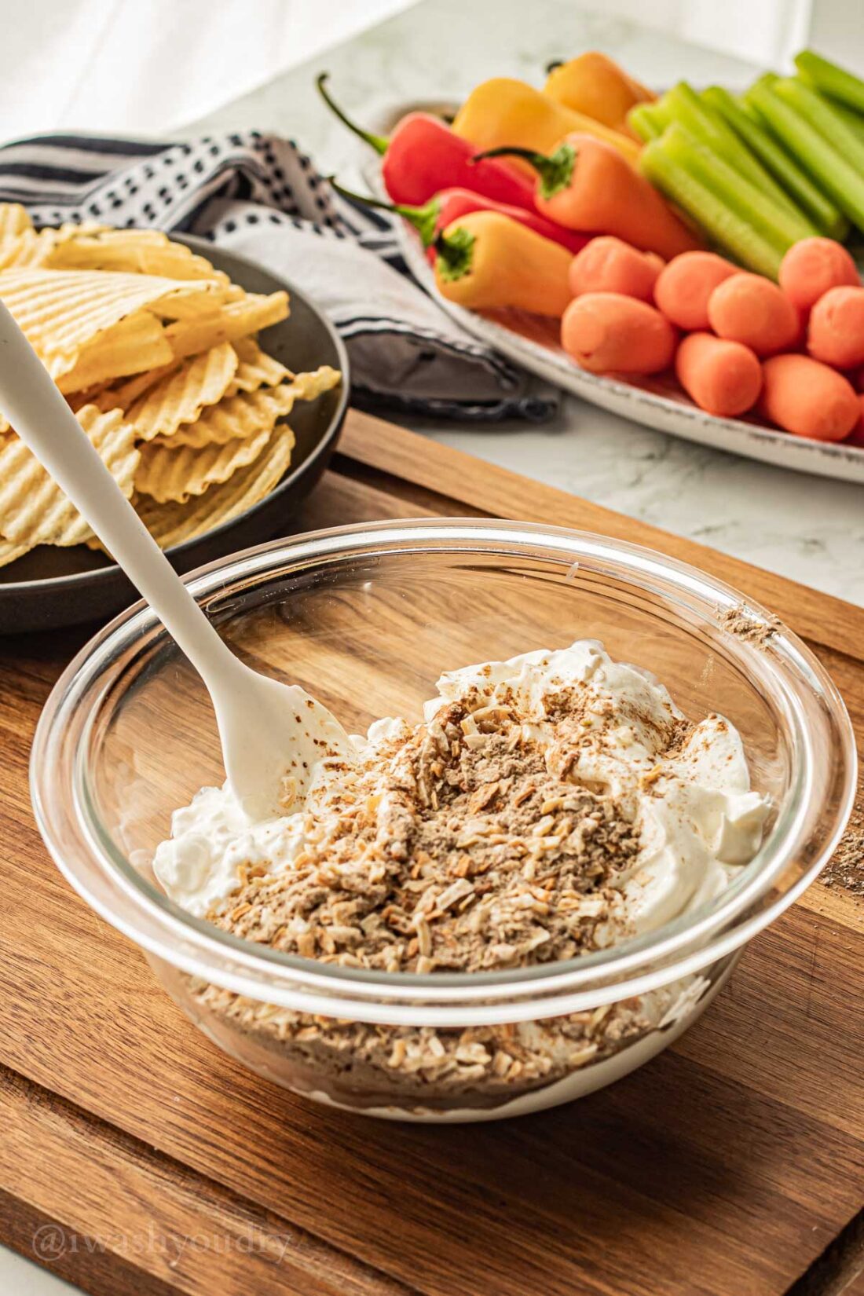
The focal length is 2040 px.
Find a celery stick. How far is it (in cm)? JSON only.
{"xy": [778, 165], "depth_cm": 82.8}
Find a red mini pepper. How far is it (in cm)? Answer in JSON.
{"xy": [463, 206], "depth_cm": 78.2}
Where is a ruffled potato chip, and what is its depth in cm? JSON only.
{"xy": [253, 410], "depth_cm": 66.2}
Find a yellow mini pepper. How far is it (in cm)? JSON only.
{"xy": [528, 119], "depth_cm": 81.8}
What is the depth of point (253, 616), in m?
0.583
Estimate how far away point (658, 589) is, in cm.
57.1
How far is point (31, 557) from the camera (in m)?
0.632
